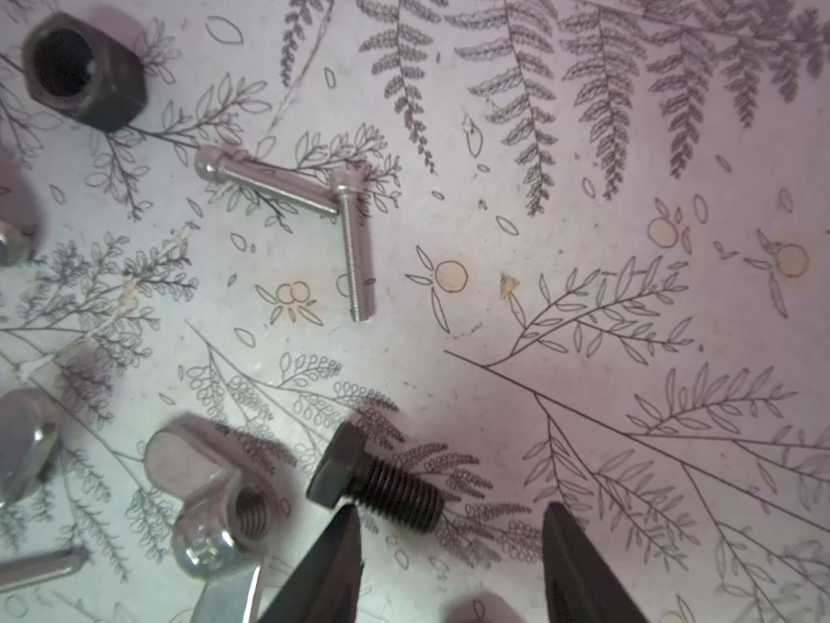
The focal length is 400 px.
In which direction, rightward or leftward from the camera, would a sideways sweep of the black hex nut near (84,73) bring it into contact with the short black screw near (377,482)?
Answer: rightward
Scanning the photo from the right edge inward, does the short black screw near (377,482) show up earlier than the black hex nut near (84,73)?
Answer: yes
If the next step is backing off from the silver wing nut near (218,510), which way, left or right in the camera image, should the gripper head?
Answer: right
